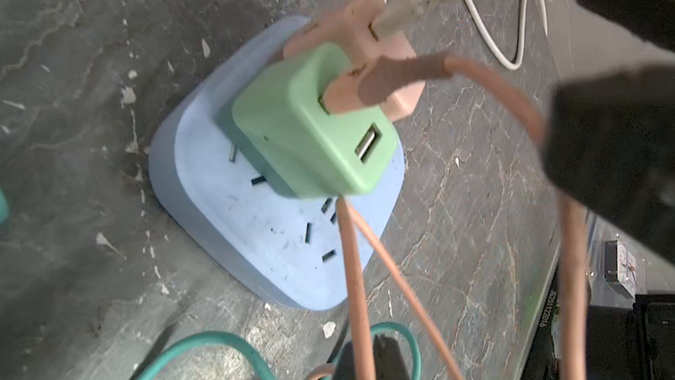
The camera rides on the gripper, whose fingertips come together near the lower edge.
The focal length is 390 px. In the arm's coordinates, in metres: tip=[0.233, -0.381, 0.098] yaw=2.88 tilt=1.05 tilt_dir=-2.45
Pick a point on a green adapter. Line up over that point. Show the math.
Green adapter: at (327, 154)
Going straight down, the gripper lands at: (233, 342)
Error right in the image ≈ -0.013 m (measured in the arm's xy plane; from this camera angle, the point appears right of the landing spot)
Error up in the image ≈ 0.050 m
Image right, in the arm's axes = (cos(yaw), sin(yaw)) = (cos(2.88), sin(2.88)) = (-0.966, 0.259)
Image up, in the arm's axes = (-sin(yaw), cos(yaw)) = (-0.259, -0.966)
Move = error right * image right + error up * image up = -0.013 * (-0.966, 0.259) + 0.050 * (-0.259, -0.966) = (0.000, -0.052) m
Goal = tip + move = (0.233, -0.381) + (0.000, -0.052) = (0.233, -0.433) m
Distance to move = sqrt(0.000^2 + (-0.052)^2) = 0.052 m
Lined up before moving (within 0.02 m)? 0.052 >= 0.02, so no
